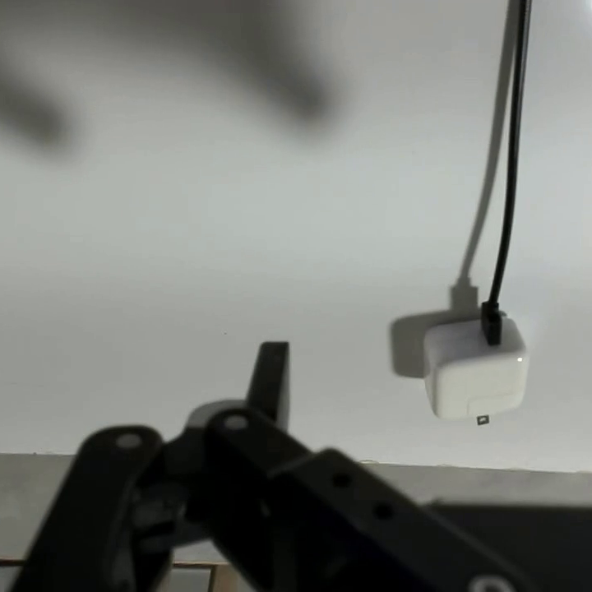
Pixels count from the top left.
how wide is the white adapter block near x=475, y=371, more than 10 centimeters? Answer yes or no.
no

